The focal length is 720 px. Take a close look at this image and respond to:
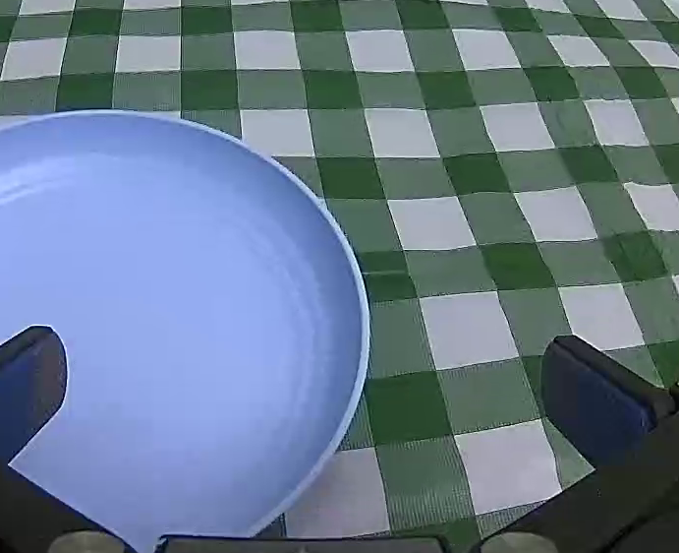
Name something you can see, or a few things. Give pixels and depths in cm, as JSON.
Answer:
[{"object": "pale blue plate", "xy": [115, 264], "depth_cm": 28.1}]

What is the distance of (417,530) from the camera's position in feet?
0.77

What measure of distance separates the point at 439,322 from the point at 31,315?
0.16m

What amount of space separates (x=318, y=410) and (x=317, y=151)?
14.2cm

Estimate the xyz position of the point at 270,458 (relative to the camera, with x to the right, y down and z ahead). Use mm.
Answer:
(-22, 61, 239)

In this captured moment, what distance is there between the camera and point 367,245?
12.28 inches

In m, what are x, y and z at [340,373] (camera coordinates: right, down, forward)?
(0.000, 0.033, 0.248)

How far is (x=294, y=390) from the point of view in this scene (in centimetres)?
25.7

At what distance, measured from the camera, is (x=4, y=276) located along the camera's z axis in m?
0.27

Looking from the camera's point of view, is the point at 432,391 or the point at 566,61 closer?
the point at 432,391

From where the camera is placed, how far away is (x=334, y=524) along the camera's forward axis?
0.763 ft

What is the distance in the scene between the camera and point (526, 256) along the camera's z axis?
1.037ft

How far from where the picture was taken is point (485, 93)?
38.0 centimetres

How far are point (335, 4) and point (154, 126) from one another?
0.519ft

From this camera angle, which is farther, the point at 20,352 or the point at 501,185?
the point at 501,185

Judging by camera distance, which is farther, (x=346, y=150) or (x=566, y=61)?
(x=566, y=61)

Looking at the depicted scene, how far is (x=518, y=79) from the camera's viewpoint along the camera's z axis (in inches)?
15.28

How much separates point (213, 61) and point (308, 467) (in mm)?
231
